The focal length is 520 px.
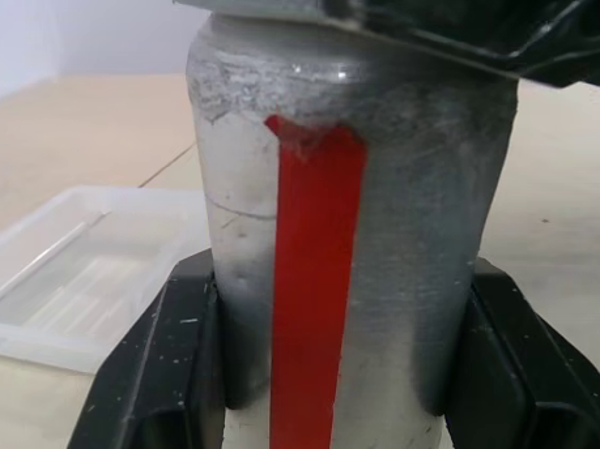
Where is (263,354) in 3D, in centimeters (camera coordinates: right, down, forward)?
(-0.5, 1.9, 7.5)

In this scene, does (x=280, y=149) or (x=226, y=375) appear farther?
(x=226, y=375)

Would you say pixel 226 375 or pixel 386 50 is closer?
pixel 386 50

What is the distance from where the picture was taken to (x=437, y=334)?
0.237ft

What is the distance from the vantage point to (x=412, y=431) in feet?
0.269

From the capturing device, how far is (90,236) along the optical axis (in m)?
0.325

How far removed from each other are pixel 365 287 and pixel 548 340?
0.084 feet

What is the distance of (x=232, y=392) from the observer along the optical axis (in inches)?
3.34

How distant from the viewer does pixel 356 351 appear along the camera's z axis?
6.9 centimetres

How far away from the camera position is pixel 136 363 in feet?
0.213

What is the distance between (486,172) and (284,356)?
0.117 ft

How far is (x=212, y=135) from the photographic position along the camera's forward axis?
6.5 centimetres

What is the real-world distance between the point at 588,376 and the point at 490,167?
29 millimetres

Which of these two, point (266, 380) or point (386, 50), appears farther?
point (266, 380)

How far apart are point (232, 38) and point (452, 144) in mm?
29

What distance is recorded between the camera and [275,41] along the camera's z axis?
5.9 cm

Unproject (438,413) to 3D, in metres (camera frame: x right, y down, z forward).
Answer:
(0.023, 0.031, 0.085)

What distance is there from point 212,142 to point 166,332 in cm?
2.6

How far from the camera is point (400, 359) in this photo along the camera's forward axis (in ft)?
0.235

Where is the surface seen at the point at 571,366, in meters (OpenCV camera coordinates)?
(0.034, 0.018, 0.065)

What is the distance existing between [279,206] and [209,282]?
24mm
